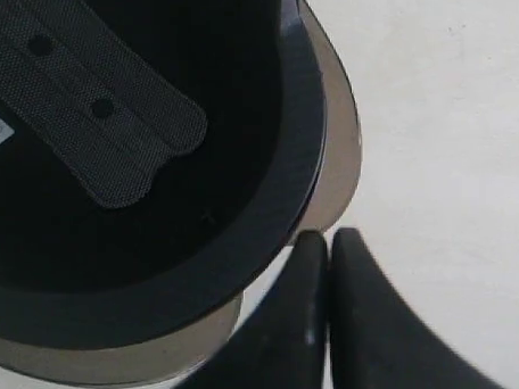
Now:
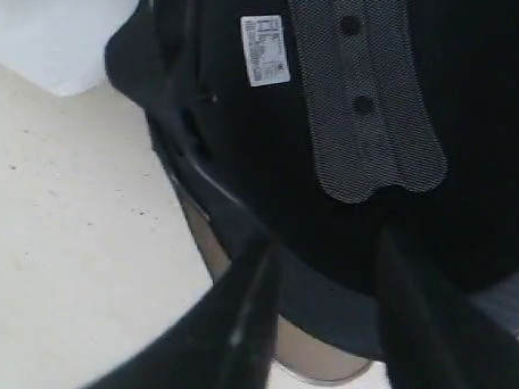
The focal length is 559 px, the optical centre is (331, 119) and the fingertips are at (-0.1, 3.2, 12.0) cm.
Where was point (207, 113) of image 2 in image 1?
out of view
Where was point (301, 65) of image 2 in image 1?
[15, 111]
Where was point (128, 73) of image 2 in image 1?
out of view
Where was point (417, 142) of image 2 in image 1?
[169, 109]
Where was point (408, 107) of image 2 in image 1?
[143, 82]
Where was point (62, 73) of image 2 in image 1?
out of view
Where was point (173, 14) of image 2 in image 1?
out of view
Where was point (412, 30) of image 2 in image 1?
[101, 12]
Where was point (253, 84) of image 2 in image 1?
out of view
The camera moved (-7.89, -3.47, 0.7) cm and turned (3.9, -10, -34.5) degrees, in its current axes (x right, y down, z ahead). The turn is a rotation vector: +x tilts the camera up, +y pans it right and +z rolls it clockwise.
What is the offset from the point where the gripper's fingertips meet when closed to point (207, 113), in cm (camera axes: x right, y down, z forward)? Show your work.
In image 1: out of view, so can't triangulate
Depth: about 25.8 cm
Right of the camera = (x - centre x) * depth / focal length = (207 - 331) * 25.8 / 559 = -5.7 cm
Down from the camera = (y - centre y) * depth / focal length = (113 - 119) * 25.8 / 559 = -0.3 cm
Offset = (right, down, depth) - fingertips = (-5.7, -0.3, 25.8) - (-0.1, 3.2, 12.0) = (-5.6, -3.5, 13.8) cm
Is that point where the fingertips would close? no
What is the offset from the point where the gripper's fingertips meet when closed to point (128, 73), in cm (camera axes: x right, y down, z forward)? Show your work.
In image 1: out of view, so can't triangulate
Depth: about 21.8 cm
Right of the camera = (x - centre x) * depth / focal length = (128 - 331) * 21.8 / 559 = -7.9 cm
Down from the camera = (y - centre y) * depth / focal length = (73 - 119) * 21.8 / 559 = -1.8 cm
Offset = (right, down, depth) - fingertips = (-7.9, -1.8, 21.8) - (-0.1, 3.2, 12.0) = (-7.8, -5.0, 9.8) cm
Is that point where the fingertips would close? no
